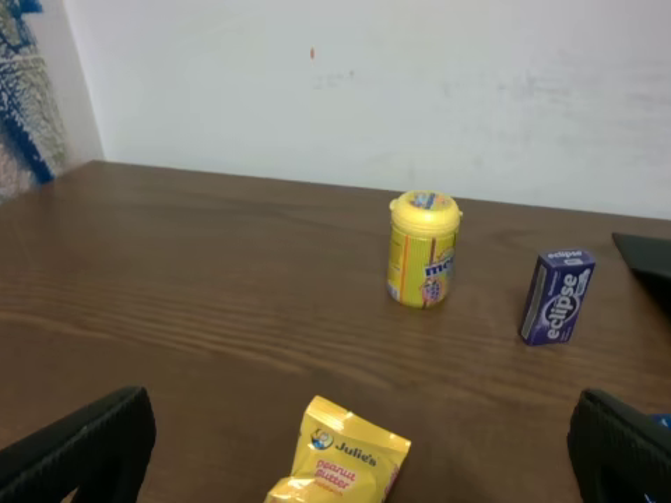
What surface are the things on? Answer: They're on a dark brown, wood-grained tabletop.
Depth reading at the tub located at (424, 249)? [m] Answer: 0.358
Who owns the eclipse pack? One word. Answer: Unknown
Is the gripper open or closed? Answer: It's open.
